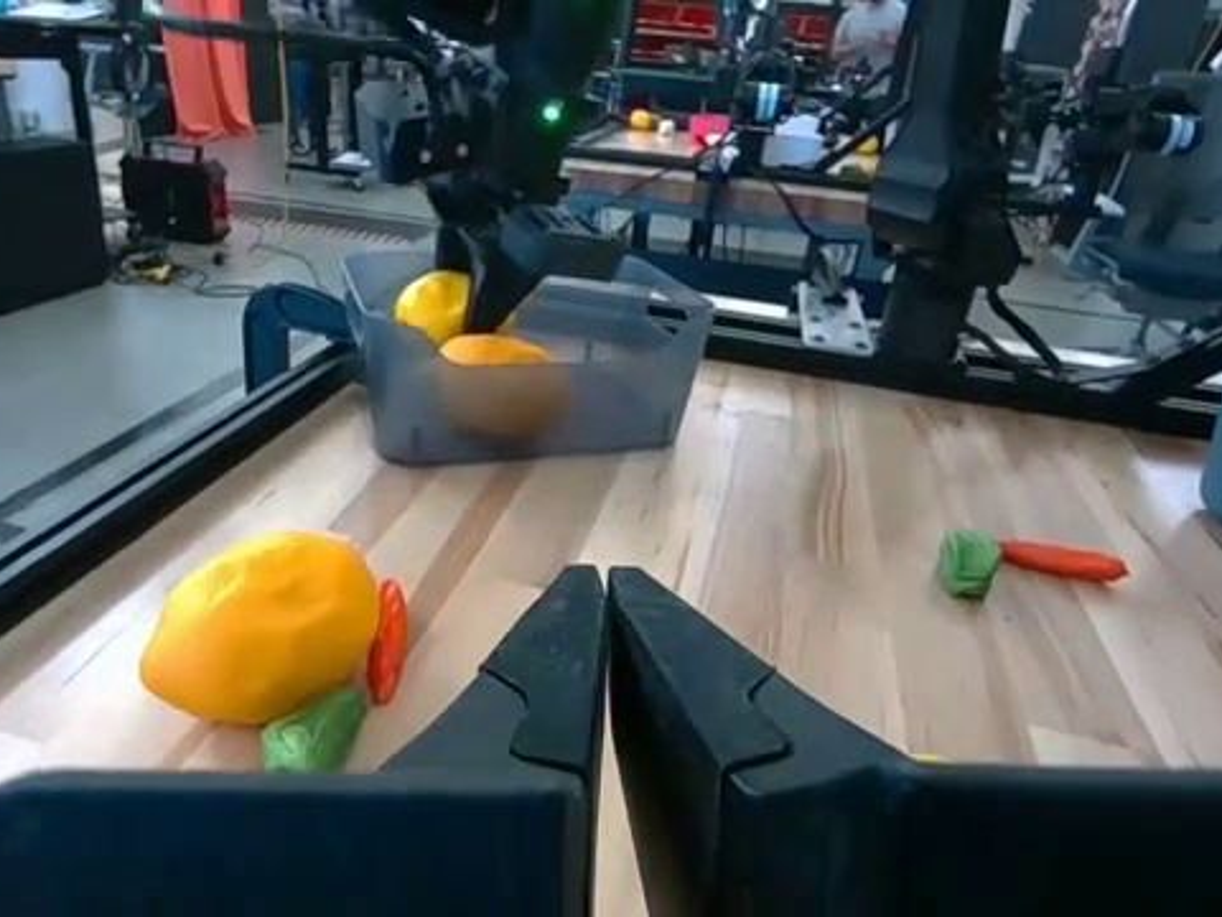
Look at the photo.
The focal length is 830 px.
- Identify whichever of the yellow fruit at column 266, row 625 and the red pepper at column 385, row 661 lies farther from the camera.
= red pepper
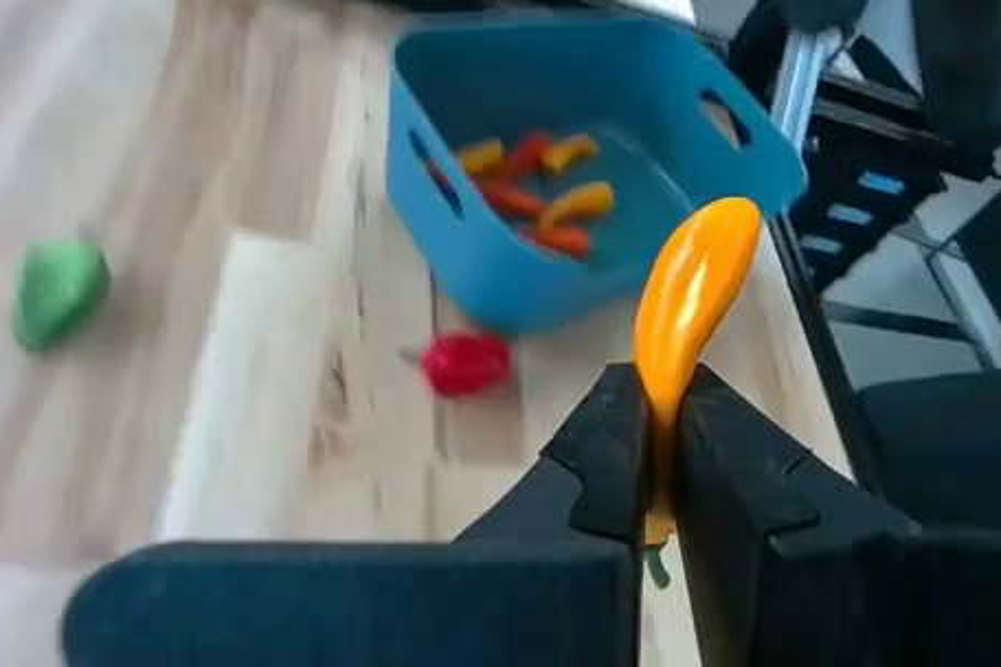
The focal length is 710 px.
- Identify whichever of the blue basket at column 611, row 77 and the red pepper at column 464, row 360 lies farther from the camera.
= blue basket
